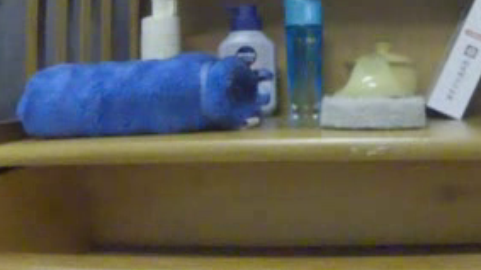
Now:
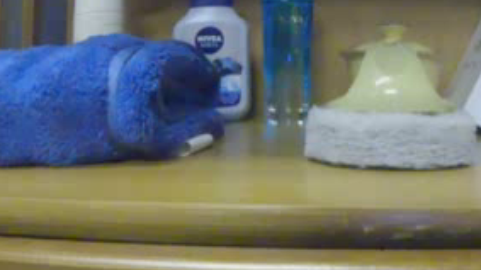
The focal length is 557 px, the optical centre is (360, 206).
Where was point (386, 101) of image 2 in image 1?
[369, 90]
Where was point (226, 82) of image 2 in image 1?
[261, 86]
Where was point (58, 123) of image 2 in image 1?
[169, 106]
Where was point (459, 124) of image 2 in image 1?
[413, 103]
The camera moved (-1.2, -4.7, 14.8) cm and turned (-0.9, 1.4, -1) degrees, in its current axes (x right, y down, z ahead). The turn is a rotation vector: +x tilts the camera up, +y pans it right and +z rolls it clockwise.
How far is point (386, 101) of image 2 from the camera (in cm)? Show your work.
Same point in image 1: (369, 90)
Lens distortion: too large to triangulate
Depth by eye: about 21.6 cm
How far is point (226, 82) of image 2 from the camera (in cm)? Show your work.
Same point in image 1: (261, 86)
Lens distortion: too large to triangulate
Depth by eye: about 41.8 cm
